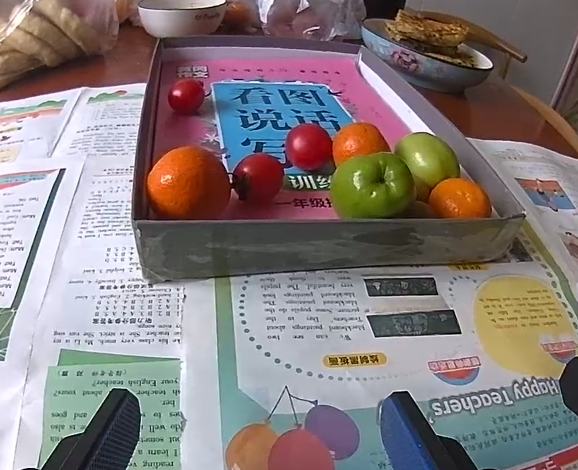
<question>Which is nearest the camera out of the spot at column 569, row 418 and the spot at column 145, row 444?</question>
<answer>The spot at column 145, row 444</answer>
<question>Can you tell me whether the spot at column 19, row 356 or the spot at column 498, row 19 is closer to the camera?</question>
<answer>The spot at column 19, row 356</answer>
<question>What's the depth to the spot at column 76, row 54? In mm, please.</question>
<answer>416 mm</answer>
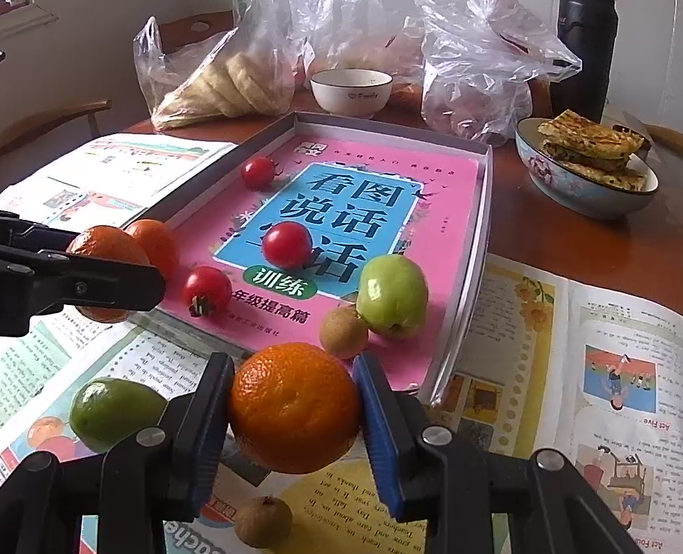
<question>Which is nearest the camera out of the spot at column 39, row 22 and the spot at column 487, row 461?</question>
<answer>The spot at column 487, row 461</answer>
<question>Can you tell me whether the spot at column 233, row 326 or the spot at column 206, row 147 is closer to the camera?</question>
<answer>The spot at column 233, row 326</answer>
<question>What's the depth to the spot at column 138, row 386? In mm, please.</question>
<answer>152 mm</answer>
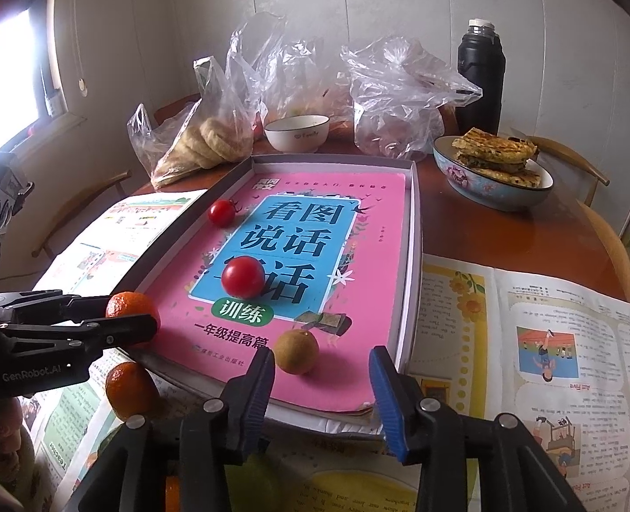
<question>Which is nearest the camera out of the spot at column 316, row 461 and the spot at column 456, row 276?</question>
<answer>The spot at column 316, row 461</answer>
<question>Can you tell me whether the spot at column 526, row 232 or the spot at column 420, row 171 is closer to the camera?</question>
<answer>The spot at column 526, row 232</answer>
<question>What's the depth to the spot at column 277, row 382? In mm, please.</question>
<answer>144 mm</answer>
